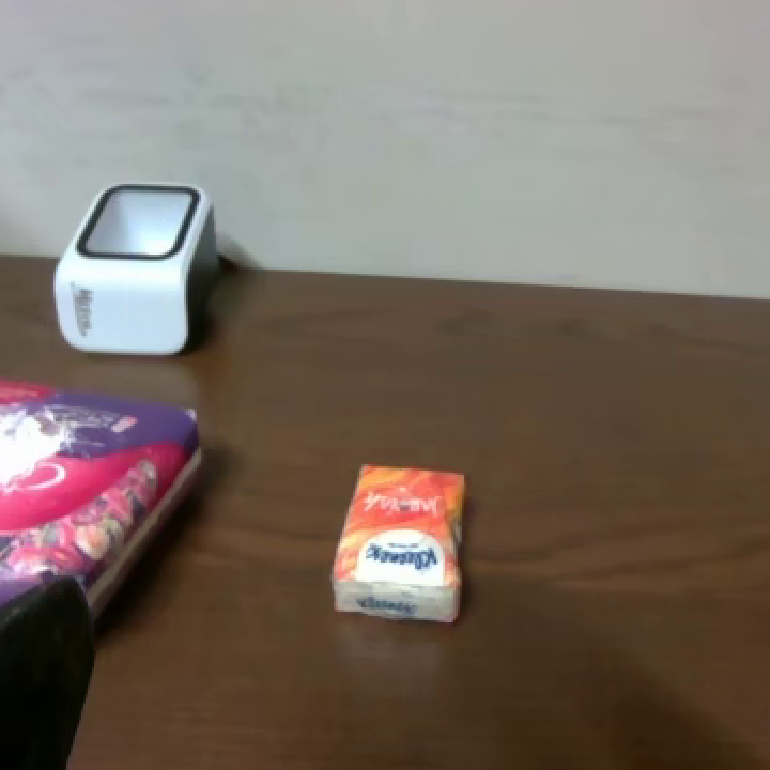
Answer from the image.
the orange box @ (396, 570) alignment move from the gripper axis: Left 1.5cm / down 11.8cm
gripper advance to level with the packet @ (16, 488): 16.0cm
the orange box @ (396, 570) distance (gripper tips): 19.7cm
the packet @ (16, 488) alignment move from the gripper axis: Left 16.7cm / down 8.2cm
